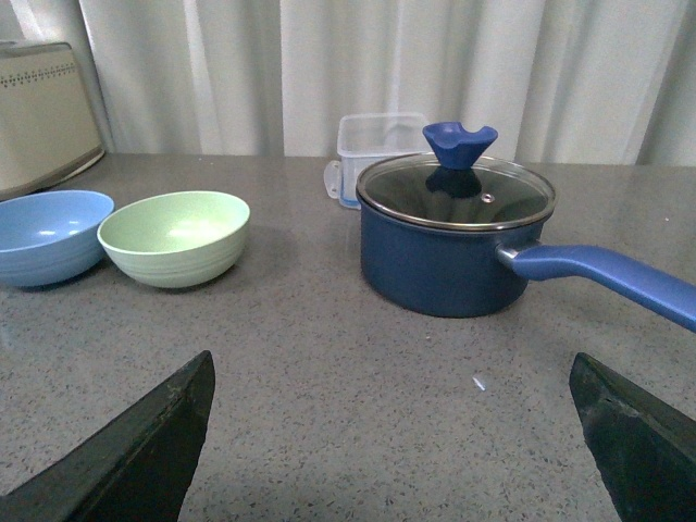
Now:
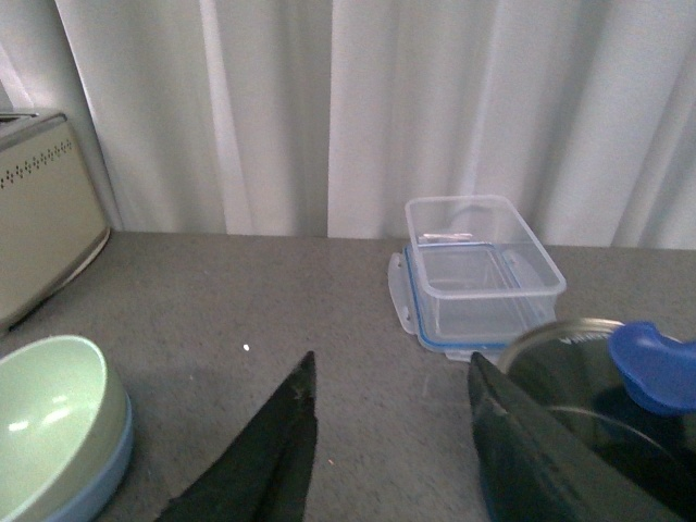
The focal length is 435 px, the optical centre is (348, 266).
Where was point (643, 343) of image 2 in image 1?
[447, 130]
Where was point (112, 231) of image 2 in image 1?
[106, 152]
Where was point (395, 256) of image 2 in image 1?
[333, 162]
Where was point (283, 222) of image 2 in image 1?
[248, 144]
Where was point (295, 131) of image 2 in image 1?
[255, 62]
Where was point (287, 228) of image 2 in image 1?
[251, 150]
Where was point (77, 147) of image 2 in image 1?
[78, 73]
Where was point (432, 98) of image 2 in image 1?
[362, 33]
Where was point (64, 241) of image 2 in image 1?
[66, 144]
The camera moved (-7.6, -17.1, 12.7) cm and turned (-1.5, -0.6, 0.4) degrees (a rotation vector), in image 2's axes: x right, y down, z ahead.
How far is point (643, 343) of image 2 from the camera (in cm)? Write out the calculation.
Match in image 1: (447, 130)
Lens distortion: small
Corrected for the turn = (447, 130) rotated by (1.5, 0.6, -0.4) degrees = (452, 116)
Shift in y = 116 - 343 = -227 px
Pixels from centre = 116 - 266 = -150 px
Depth = (focal length × move down - pixels from centre × move ahead) / shift = (435 × (-17.1) - (-150) × 12.7) / (-227) = (-7438.5 - (-1905)) / (-227) = -5533.5 / (-227) = 24.4 cm
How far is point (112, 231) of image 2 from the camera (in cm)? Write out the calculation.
Match in image 1: (106, 152)
Lens distortion: small
Corrected for the turn = (106, 152) rotated by (1.5, 0.6, -0.4) degrees = (109, 142)
Shift in y = 142 - 231 = -89 px
Pixels from centre = 142 - 266 = -124 px
Depth = (focal length × move down - pixels from centre × move ahead) / shift = (435 × (-17.1) - (-124) × 12.7) / (-89) = (-7438.5 - (-1574.8)) / (-89) = -5863.7 / (-89) = 65.9 cm
